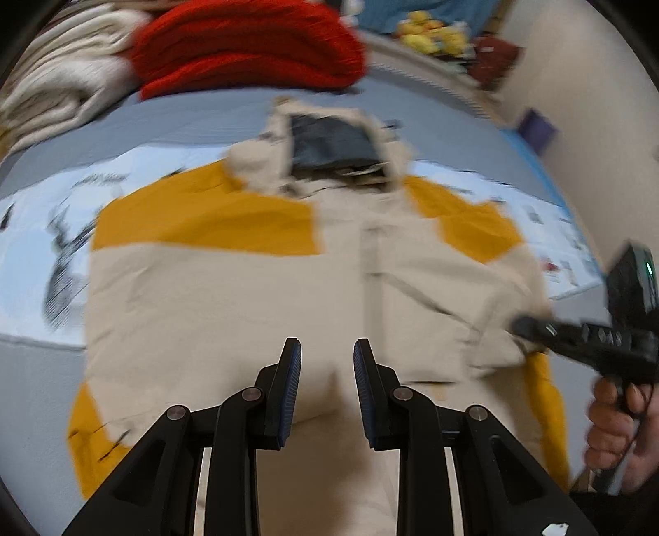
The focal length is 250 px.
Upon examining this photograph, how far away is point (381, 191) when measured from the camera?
1.027ft

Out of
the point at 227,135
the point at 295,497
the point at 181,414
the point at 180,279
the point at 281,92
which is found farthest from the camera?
the point at 281,92

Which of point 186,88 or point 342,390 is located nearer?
point 342,390

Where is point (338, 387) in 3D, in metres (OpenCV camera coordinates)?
(0.009, 0.092, 0.204)

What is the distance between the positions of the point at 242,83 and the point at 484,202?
1.994 ft

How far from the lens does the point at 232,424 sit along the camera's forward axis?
0.063 metres

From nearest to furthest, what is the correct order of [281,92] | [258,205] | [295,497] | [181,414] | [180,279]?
1. [181,414]
2. [295,497]
3. [180,279]
4. [258,205]
5. [281,92]

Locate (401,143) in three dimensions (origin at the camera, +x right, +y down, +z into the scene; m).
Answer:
(0.096, -0.179, 0.289)

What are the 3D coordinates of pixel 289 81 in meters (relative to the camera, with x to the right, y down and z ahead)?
(-0.093, -0.479, 0.471)

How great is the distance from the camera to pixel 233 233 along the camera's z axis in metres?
0.231

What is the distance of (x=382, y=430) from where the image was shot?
68 millimetres

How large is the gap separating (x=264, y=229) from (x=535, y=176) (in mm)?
1038

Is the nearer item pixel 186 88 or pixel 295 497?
pixel 295 497

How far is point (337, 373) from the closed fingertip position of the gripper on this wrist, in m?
0.092

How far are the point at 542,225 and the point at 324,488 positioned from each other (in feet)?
2.435

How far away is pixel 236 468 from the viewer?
4.8 cm

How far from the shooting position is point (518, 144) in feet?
2.461

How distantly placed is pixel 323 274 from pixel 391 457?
188 mm

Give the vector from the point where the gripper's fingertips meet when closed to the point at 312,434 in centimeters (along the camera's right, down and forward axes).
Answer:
(-1.3, 9.1, 5.0)

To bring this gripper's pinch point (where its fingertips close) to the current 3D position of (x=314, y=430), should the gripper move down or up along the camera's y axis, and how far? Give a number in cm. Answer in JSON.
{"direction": "down", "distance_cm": 8.8}

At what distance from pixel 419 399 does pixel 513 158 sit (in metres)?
1.031

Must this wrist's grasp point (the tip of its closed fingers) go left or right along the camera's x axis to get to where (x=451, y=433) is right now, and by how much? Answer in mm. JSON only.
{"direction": "right", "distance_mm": 40}

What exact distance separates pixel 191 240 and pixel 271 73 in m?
0.498

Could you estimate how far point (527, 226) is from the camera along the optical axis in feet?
1.486

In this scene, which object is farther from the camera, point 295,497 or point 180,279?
point 180,279

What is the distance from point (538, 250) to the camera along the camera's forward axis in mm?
422

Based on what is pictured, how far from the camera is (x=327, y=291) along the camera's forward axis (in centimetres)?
24.4
